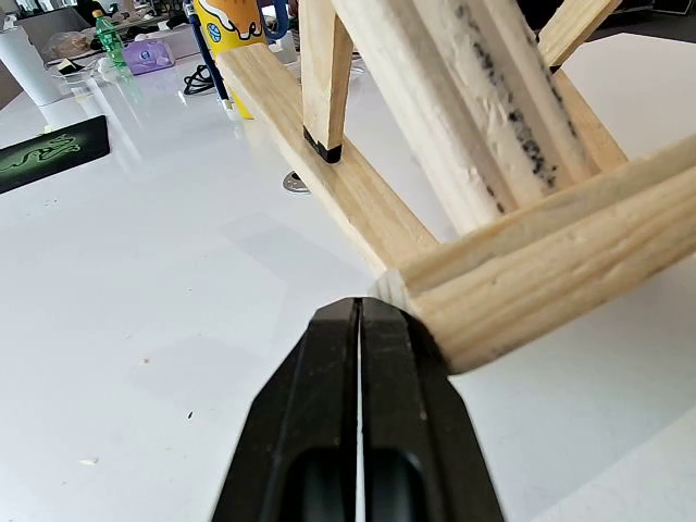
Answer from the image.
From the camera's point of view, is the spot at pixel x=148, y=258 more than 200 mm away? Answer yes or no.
yes

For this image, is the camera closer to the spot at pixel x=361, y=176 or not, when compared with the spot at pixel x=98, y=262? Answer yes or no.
yes

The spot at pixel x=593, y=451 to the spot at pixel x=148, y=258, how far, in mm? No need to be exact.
335 mm

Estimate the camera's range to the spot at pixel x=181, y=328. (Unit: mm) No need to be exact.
224 mm

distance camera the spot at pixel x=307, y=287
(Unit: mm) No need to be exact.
237 mm

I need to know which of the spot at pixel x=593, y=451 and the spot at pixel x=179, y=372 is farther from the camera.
the spot at pixel x=179, y=372

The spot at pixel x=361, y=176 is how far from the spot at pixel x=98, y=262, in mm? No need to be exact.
266 mm

